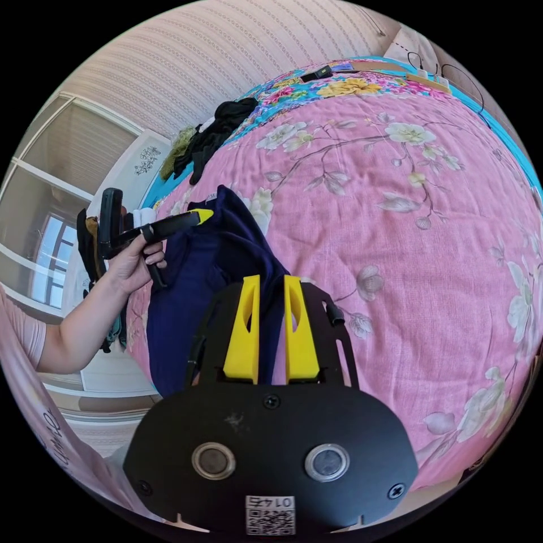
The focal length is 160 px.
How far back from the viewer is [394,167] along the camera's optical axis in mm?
149

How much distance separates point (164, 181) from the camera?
2.969 ft

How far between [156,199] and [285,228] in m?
1.157

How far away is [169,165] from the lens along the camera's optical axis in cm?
82.9

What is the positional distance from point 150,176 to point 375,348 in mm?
1897

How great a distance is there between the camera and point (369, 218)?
16.2 centimetres

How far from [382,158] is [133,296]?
91.8 cm

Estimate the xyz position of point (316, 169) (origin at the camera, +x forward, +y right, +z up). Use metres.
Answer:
(0.213, 0.071, 0.172)

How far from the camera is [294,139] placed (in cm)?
25.3

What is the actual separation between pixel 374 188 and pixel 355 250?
9.6 cm

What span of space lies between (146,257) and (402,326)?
0.366 meters

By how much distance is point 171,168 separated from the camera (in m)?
0.828

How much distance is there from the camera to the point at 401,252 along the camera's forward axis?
0.437 ft

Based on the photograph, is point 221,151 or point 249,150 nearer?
point 249,150

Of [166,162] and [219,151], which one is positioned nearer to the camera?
[219,151]

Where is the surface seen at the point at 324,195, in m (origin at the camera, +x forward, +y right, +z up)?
(0.198, 0.073, 0.114)

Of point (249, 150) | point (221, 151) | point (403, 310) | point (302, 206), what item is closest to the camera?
point (403, 310)

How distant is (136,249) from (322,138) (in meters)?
0.373

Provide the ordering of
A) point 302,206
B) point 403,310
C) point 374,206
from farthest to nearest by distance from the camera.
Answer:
point 302,206 → point 374,206 → point 403,310

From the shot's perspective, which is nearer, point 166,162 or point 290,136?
point 290,136

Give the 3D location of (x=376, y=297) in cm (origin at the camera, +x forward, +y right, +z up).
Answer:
(13.9, 10.6, -2.0)

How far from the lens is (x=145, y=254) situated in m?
0.219

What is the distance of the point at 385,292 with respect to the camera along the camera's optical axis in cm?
13.5
